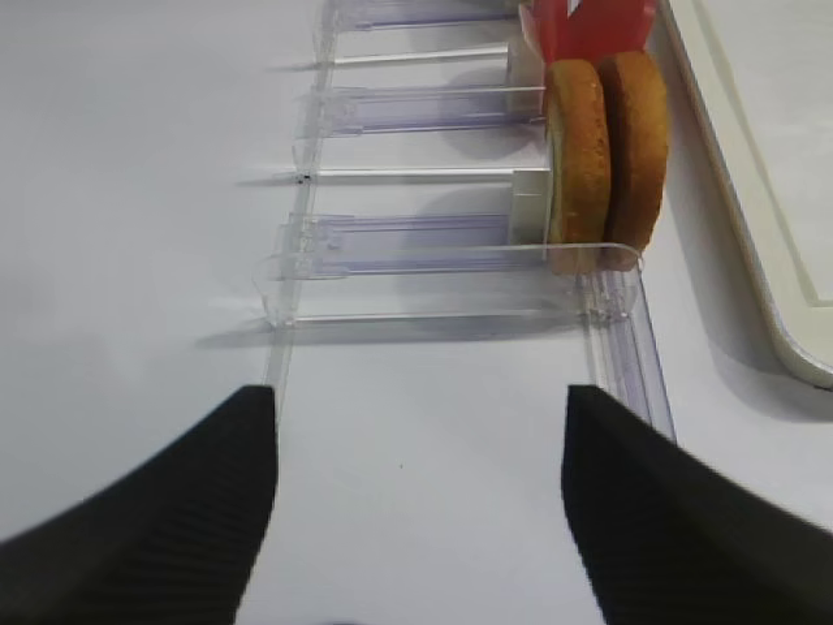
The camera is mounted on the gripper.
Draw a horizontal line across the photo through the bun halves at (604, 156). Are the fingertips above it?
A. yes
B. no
B
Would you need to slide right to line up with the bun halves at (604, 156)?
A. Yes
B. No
A
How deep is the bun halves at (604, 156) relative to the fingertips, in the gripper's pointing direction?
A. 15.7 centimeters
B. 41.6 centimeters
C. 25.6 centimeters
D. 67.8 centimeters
A
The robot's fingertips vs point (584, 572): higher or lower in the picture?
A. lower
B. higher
B
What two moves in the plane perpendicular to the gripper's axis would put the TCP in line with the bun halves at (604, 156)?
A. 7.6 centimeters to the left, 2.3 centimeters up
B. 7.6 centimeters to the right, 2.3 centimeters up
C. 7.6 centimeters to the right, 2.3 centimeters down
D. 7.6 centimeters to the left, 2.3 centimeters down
B
